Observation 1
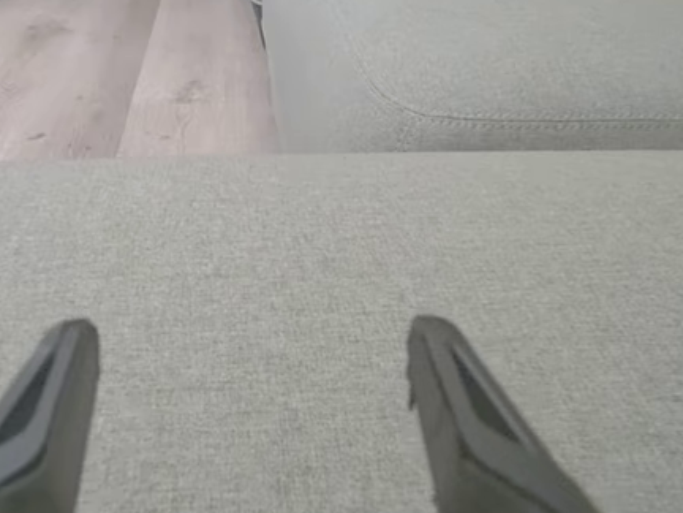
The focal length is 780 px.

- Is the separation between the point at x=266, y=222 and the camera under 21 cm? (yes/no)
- no
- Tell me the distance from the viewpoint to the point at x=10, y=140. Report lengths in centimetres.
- The point at x=10, y=140 sits about 128.1 cm away.
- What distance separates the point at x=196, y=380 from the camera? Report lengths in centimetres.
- The point at x=196, y=380 sits about 23.2 cm away.
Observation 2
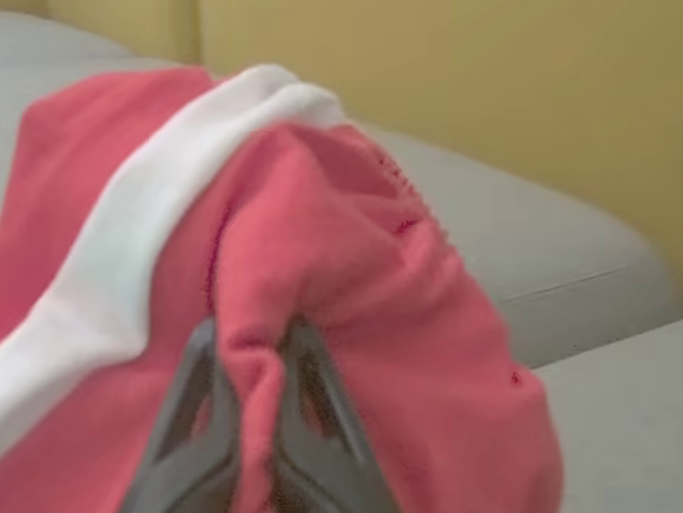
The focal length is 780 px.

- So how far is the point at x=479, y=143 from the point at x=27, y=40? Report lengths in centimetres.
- Close to 111.3 cm.
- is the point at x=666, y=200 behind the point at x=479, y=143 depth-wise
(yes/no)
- no
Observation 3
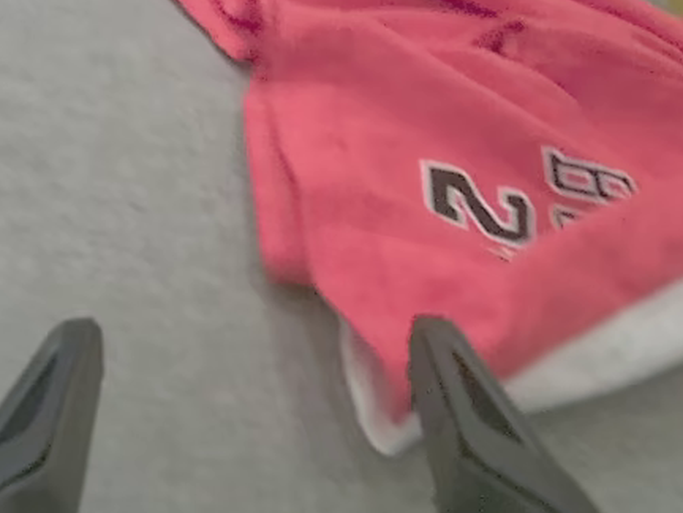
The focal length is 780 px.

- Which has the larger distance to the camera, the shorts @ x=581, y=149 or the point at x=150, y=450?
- Looks like the shorts @ x=581, y=149.
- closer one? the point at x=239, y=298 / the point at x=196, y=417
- The point at x=196, y=417 is nearer.
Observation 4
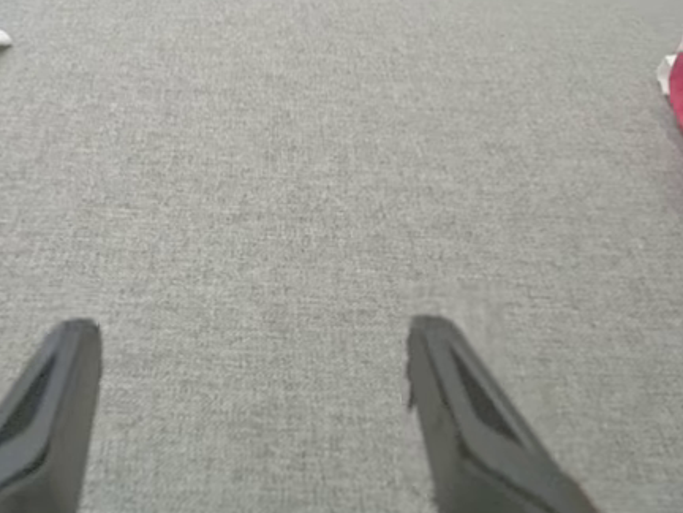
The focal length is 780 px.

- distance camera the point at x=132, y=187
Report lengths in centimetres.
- Roughly 21.3 cm.
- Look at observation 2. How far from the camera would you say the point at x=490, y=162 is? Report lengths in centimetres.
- The depth is 84.4 cm.
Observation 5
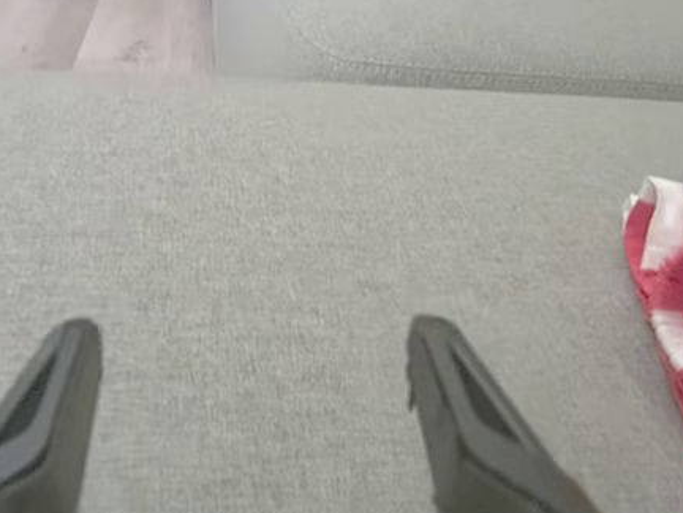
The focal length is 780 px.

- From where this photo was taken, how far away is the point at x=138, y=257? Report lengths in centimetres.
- The camera is 24.6 cm from the point at x=138, y=257.
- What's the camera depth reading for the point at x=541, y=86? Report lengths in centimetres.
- Approximately 63.6 cm.
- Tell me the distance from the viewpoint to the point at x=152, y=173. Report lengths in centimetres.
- Roughly 29.4 cm.
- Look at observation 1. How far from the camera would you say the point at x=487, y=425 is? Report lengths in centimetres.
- Approximately 8.6 cm.
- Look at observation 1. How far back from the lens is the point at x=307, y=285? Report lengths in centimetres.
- About 28.0 cm from the camera.
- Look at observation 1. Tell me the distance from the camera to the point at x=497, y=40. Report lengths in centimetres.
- About 65.3 cm.
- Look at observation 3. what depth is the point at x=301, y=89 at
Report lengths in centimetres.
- 19.6 cm or so.
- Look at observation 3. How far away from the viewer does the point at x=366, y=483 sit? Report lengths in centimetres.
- 14.1 cm.
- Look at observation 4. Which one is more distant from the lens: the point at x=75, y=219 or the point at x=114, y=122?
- Farther: the point at x=114, y=122
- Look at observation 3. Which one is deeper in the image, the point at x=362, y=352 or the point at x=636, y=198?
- My answer is the point at x=636, y=198.
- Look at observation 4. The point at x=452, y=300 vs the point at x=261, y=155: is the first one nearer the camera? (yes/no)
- yes
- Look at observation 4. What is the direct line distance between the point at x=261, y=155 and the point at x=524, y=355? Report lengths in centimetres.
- approx 9.7 cm
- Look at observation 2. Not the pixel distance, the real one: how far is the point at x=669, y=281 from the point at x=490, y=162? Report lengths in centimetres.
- approx 24.8 cm
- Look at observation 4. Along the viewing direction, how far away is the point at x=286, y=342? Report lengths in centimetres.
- Somewhere near 17.7 cm.
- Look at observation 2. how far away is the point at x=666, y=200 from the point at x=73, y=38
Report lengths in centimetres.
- It's about 131.4 cm.
